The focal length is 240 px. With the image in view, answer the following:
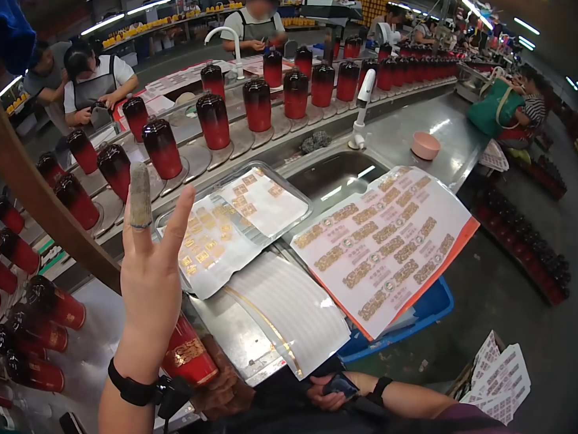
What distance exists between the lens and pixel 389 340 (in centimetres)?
71.3

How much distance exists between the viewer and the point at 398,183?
0.643m

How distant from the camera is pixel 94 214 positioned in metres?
0.518

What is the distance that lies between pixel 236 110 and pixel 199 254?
575mm

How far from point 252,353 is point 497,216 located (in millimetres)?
1747

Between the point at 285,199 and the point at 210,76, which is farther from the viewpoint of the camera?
the point at 210,76

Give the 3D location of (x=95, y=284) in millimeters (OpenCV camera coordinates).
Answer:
(-498, 173, 463)

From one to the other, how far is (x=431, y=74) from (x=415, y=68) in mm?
311

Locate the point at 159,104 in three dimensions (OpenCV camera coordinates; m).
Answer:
(-0.595, -0.526, 0.923)

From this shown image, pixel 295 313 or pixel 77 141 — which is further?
pixel 77 141

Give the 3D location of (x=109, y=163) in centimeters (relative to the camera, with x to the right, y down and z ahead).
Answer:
(-44.2, -13.5, 47.2)

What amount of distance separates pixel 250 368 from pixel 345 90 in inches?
38.12

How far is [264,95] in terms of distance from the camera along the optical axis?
2.214 feet

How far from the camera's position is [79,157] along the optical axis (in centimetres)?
60.2

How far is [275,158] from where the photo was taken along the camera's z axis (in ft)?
2.527

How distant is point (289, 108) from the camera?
782 millimetres

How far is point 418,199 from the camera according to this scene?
0.613 metres

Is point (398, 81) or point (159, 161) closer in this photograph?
point (159, 161)

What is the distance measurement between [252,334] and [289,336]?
68 mm

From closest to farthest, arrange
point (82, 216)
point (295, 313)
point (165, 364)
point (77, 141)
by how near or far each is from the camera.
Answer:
1. point (165, 364)
2. point (295, 313)
3. point (82, 216)
4. point (77, 141)

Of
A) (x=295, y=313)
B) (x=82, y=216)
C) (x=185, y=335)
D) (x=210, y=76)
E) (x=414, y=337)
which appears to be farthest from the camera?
(x=414, y=337)

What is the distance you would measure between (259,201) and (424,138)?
2.040 feet

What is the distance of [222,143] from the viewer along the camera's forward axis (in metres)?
0.695
